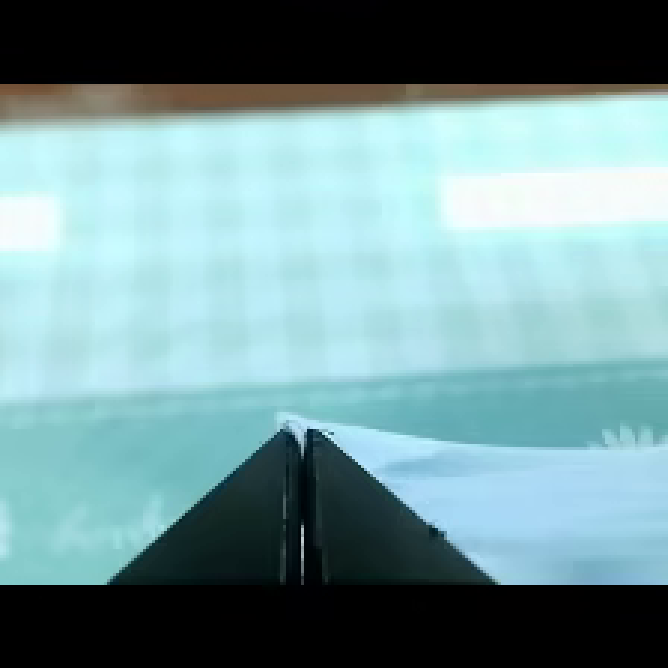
**Which is nearer to the camera, would you say: the spot at pixel 597,365 or the spot at pixel 442,132?**
the spot at pixel 597,365

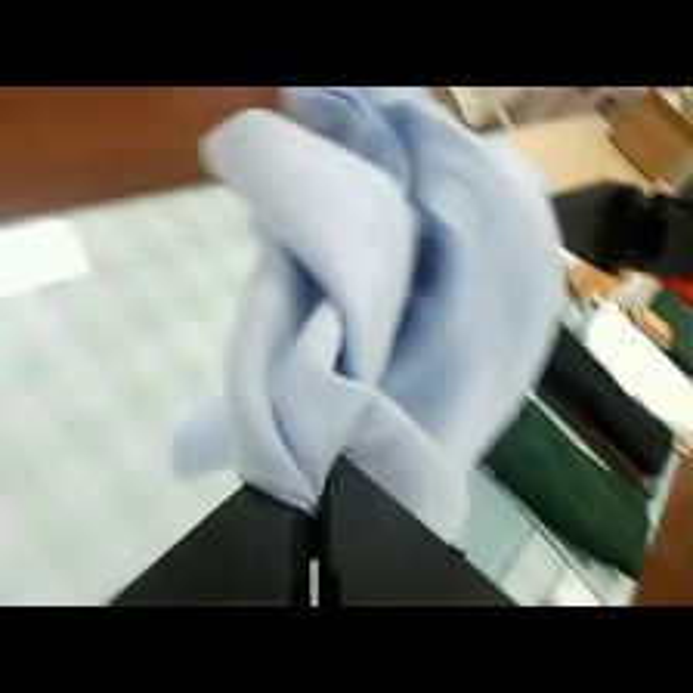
**Which is nearer to the camera, would you say: the spot at pixel 156,242 or the spot at pixel 137,382?**
the spot at pixel 137,382

